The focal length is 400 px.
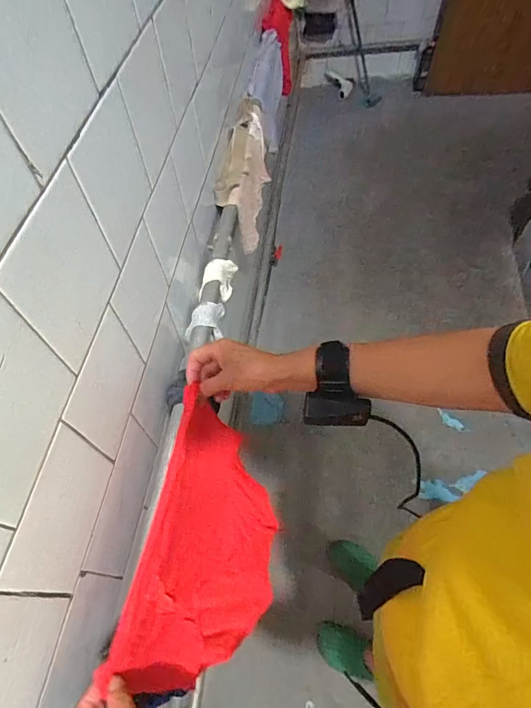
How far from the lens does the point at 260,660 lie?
1070 mm

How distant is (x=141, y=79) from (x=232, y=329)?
928mm

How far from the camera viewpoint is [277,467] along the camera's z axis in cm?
135.9

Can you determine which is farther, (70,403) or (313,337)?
(313,337)

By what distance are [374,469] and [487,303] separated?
2.576 feet

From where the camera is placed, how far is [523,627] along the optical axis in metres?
0.259

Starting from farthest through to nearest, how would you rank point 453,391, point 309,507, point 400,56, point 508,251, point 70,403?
point 400,56, point 508,251, point 309,507, point 453,391, point 70,403

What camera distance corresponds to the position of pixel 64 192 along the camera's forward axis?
35.8 cm

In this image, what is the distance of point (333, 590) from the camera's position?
1.179 metres

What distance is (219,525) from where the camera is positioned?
1.967ft

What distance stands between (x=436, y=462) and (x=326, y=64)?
2061mm

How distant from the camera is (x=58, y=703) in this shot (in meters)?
0.424

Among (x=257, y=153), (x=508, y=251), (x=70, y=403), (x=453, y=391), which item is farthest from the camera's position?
(x=508, y=251)

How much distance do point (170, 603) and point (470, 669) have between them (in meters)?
0.342

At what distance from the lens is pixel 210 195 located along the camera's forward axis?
2.850ft

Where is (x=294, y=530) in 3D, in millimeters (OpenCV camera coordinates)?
(79, 546, 1255)

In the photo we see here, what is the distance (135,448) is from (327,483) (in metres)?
0.900

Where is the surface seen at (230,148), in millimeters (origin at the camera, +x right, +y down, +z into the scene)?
(-90, -481, 941)

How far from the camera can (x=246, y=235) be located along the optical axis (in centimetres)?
99.2

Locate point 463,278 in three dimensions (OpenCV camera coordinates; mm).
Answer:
(739, -287, 1660)

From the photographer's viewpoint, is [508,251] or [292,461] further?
[508,251]

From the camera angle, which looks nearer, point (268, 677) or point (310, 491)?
point (268, 677)

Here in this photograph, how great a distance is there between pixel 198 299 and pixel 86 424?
16.86 inches
